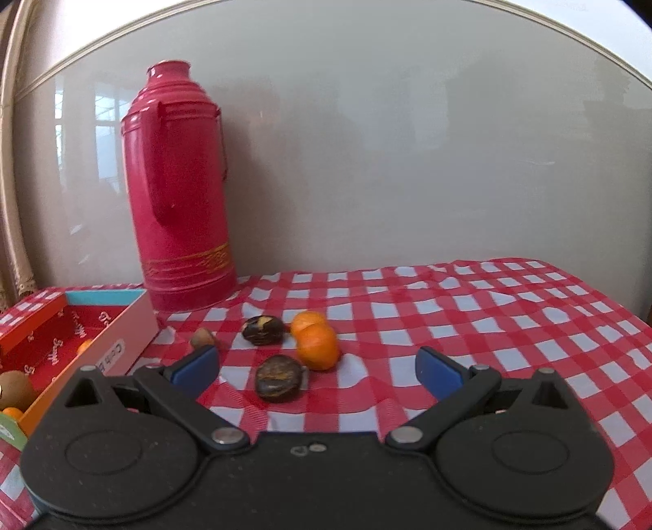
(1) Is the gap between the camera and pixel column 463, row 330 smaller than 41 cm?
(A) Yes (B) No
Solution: A
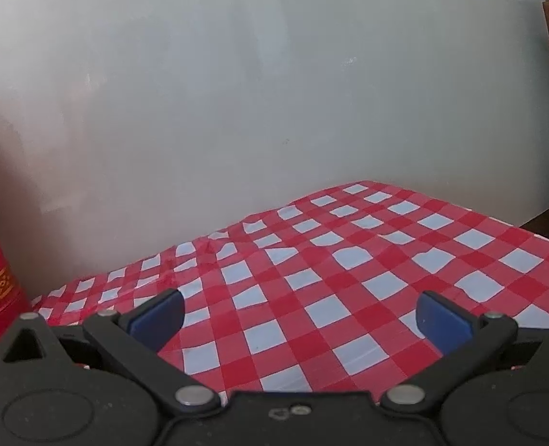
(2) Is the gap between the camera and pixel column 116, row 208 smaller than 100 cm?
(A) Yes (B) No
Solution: A
